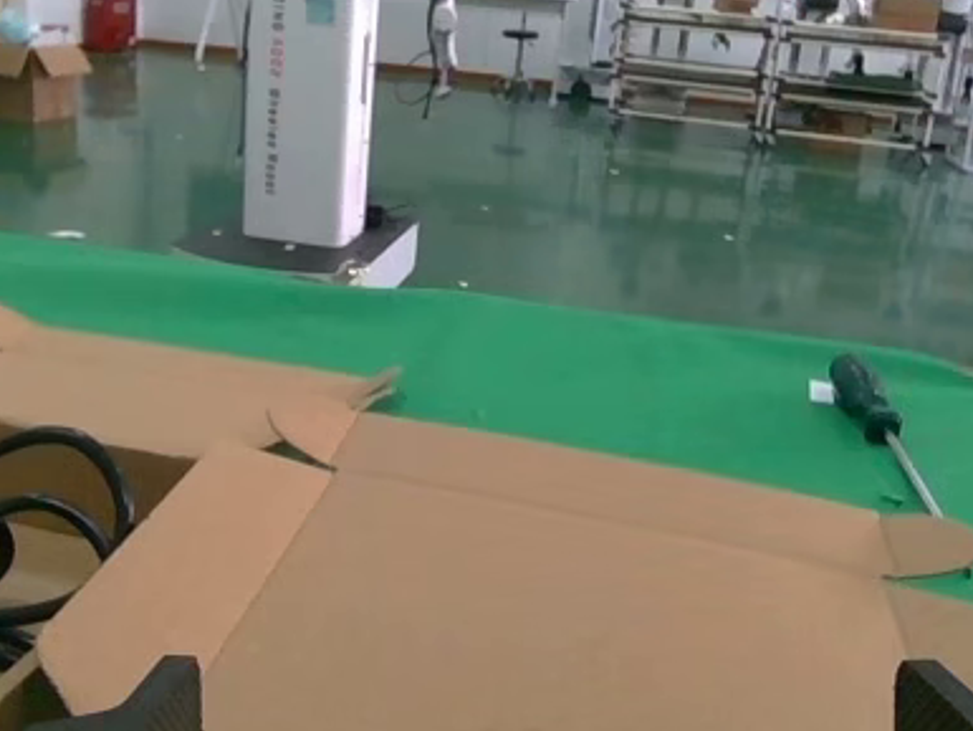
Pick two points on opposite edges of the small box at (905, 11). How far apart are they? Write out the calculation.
True size ≈ 38.0 cm
Endpoints: (876, 8), (939, 15)
Size in the image = √((939 − 876)² + (15 − 8)²) = 63 px
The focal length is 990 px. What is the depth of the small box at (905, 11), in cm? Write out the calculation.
Depth = focal length × true size ÷ size in the image = 990 × 38.0 ÷ 63 = 597.1 cm
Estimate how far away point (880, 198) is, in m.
5.104
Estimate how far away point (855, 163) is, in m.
5.888
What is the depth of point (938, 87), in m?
6.171
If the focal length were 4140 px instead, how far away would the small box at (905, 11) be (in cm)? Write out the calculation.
Depth = focal length × true size ÷ size in the image = 4140 × 38.0 ÷ 63 = 2497.1 cm
